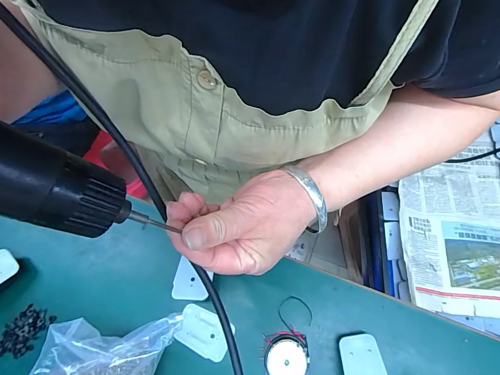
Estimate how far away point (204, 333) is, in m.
0.383
